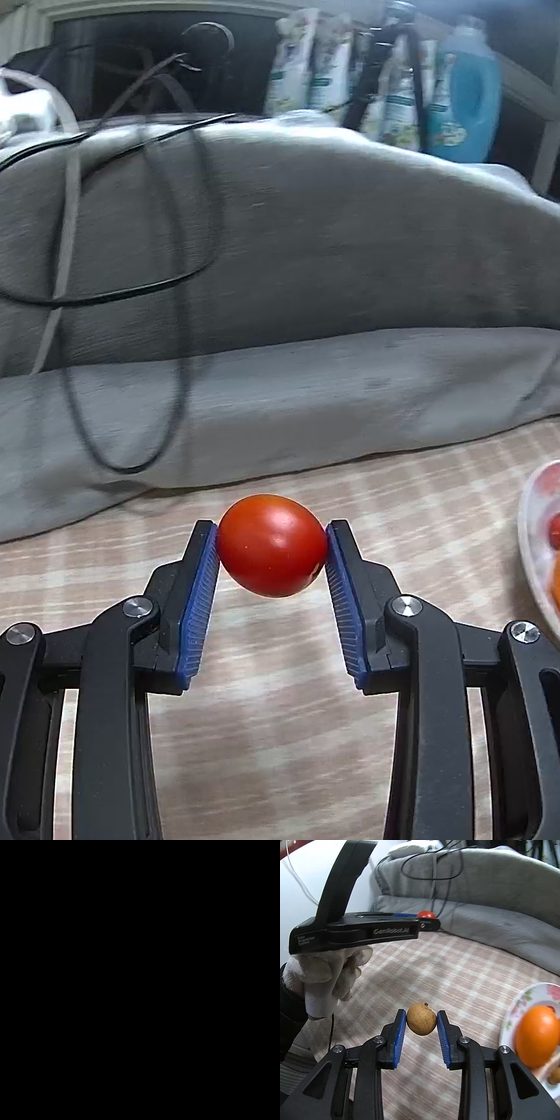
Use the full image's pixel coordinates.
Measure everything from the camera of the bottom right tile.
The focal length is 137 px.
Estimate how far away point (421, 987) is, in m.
0.238
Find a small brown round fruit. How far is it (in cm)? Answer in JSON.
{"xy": [421, 1022], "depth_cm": 10.5}
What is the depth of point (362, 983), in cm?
27.5
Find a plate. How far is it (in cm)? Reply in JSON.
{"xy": [535, 992], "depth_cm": 14.6}
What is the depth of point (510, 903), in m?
0.200
